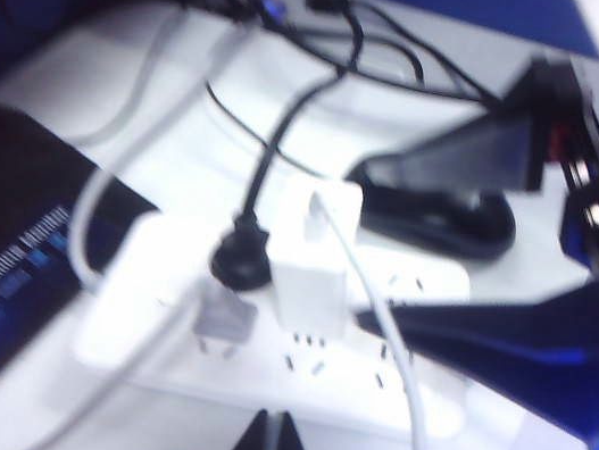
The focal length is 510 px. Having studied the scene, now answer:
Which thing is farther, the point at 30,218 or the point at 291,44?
the point at 291,44

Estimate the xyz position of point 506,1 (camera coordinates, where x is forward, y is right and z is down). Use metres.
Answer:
(0.517, 0.213, -0.230)

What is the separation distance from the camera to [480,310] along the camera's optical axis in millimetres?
156

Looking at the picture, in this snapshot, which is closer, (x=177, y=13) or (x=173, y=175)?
(x=173, y=175)

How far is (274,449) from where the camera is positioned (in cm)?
8.9

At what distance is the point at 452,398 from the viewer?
0.23 meters

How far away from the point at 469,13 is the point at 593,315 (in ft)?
1.63

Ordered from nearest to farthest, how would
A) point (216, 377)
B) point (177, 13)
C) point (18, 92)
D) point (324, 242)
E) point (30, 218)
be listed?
point (324, 242)
point (216, 377)
point (30, 218)
point (18, 92)
point (177, 13)

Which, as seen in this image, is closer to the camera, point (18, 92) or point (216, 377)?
point (216, 377)

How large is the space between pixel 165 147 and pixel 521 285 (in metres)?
0.25

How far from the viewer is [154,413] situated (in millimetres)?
256

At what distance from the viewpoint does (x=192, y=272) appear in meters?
0.27

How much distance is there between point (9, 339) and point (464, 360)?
224 mm

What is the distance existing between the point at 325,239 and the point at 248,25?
32.0 cm

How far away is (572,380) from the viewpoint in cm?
16.3

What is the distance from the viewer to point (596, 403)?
0.522 ft

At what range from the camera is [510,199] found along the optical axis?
330mm

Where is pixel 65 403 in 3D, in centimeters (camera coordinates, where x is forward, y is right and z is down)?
(26.1, -11.3, 8.7)

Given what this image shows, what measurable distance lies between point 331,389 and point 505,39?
1.491 feet

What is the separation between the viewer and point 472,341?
16.9 centimetres

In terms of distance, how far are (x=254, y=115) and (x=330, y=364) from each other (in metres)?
0.21

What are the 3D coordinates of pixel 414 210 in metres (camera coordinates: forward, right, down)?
(0.290, 0.065, -0.008)

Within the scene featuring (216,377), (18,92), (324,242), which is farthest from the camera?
(18,92)
